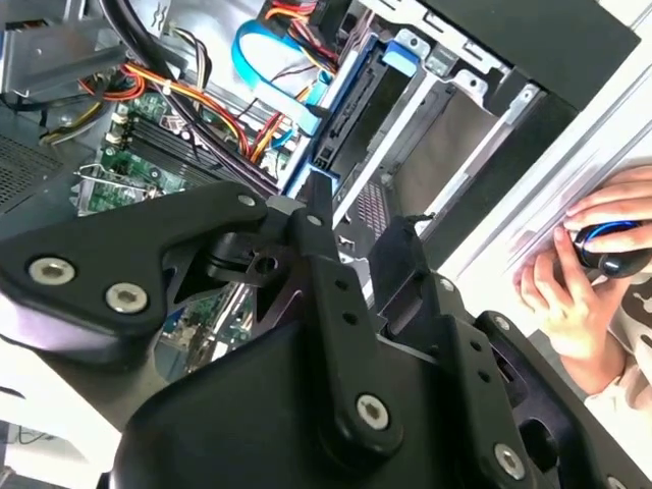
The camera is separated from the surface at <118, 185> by 375 mm.
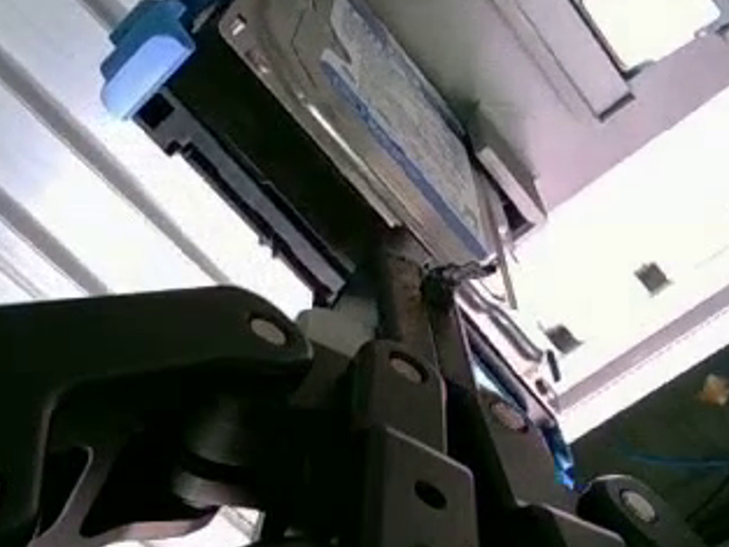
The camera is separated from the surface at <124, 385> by 94 mm.
